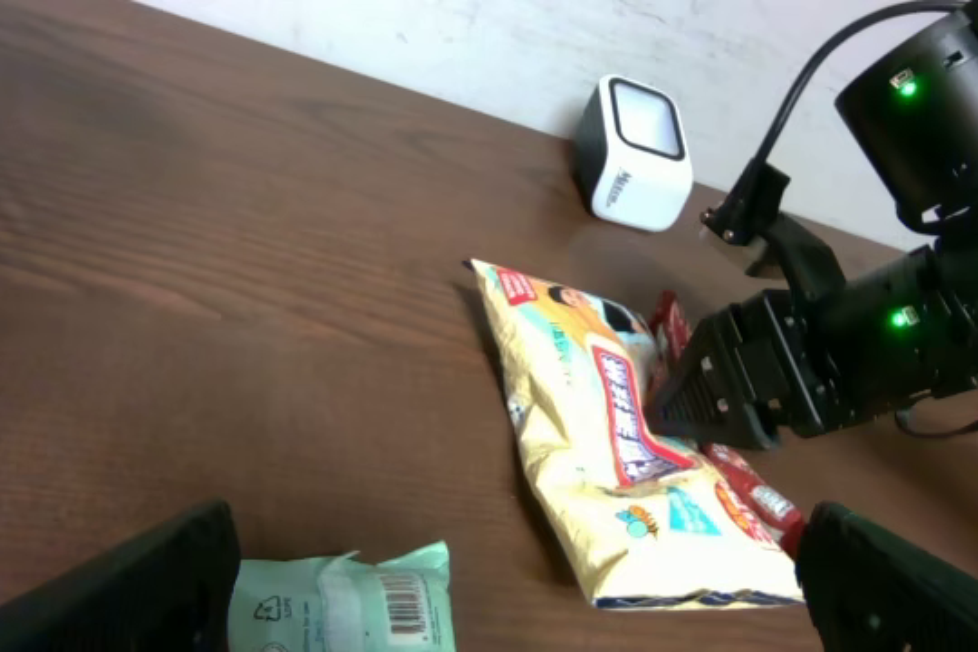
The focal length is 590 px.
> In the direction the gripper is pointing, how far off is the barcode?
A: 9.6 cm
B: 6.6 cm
B
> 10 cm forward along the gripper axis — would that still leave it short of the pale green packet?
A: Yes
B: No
B
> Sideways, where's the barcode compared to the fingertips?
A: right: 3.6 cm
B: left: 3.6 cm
B
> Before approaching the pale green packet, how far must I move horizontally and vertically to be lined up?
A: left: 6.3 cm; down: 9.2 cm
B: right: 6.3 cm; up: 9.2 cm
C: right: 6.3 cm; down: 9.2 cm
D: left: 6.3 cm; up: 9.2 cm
A
